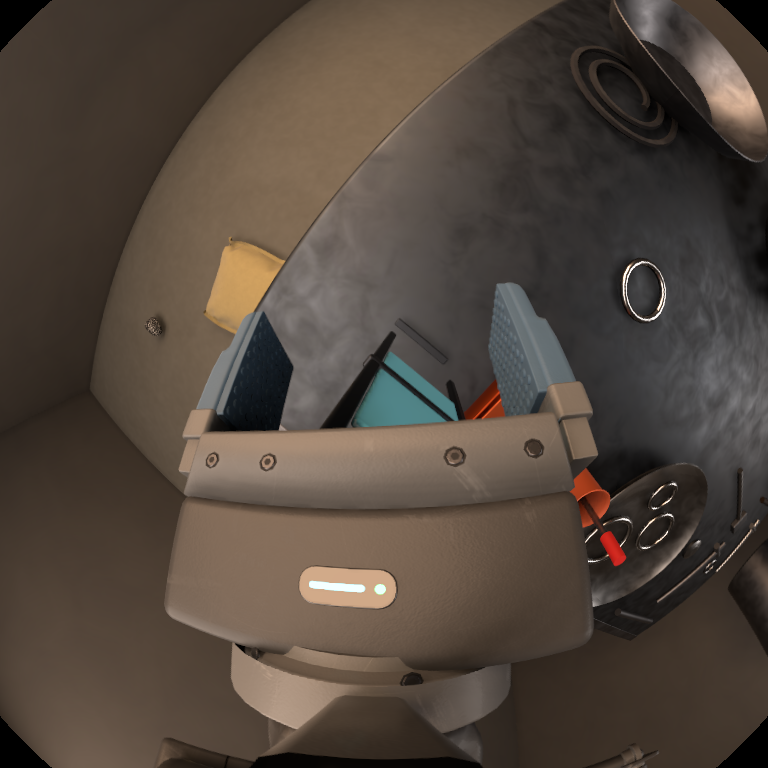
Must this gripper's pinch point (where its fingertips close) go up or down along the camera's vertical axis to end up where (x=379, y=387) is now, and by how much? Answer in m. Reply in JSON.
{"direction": "down", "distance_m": 0.026}

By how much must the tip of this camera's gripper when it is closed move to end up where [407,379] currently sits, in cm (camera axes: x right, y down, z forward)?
(1.8, 2.1, 9.2)

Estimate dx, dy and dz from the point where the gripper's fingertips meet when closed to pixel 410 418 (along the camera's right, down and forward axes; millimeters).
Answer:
(15, 43, 36)

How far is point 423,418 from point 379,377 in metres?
0.04

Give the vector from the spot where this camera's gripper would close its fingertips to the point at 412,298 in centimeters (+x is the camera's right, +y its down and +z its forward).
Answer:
(4.3, -10.1, 30.6)

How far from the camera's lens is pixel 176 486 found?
1.72 metres

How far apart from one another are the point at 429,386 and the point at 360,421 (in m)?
0.13

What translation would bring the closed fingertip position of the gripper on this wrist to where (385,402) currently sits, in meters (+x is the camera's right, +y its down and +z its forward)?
(0.002, 0.033, 0.030)

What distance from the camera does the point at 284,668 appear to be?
36 millimetres

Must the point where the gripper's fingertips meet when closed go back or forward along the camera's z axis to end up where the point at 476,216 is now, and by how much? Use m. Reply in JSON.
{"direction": "forward", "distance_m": 0.257}

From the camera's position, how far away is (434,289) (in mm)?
427

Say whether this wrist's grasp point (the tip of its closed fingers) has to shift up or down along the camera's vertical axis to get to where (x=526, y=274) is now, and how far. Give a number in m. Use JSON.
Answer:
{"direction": "up", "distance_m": 0.139}

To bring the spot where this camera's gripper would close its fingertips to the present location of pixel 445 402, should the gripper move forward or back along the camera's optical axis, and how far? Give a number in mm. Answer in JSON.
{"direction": "forward", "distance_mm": 116}

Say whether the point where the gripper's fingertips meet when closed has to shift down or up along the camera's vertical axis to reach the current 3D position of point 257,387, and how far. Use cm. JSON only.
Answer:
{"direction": "down", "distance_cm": 2.5}

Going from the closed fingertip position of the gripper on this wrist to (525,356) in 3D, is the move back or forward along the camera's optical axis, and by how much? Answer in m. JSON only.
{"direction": "back", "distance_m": 0.044}

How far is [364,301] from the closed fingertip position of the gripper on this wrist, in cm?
33.2

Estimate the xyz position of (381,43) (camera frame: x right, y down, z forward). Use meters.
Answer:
(-0.012, -1.610, 0.794)

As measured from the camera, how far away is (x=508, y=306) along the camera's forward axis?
0.10m

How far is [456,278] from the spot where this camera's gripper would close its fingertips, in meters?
0.33

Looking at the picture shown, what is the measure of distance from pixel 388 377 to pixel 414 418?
0.04 m
